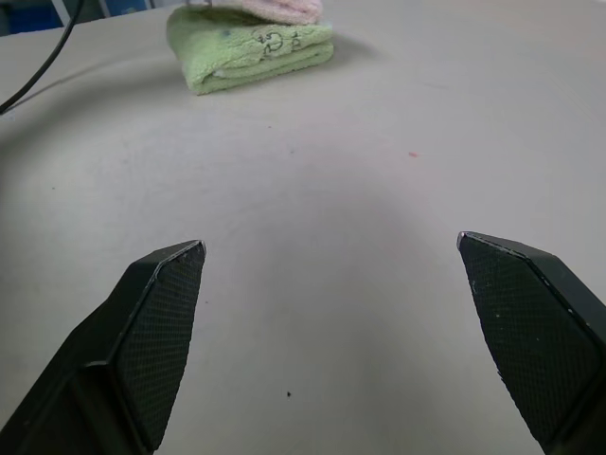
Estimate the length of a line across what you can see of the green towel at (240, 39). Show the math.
Actual size ≈ 13.3 cm
Edges: (176, 54), (302, 25)
Size in the image = sqrt((302 - 176)^2 + (54 - 25)^2) = 129 px
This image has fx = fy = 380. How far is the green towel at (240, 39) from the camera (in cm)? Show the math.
Depth = focal length * actual size / size in the image = 380 * 13.3 / 129 = 39.2 cm
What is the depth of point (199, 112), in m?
0.359
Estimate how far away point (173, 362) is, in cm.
7.8
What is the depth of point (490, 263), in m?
0.088
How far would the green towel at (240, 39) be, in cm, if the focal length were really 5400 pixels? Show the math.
Depth = focal length * actual size / size in the image = 5400 * 13.3 / 129 = 556.7 cm
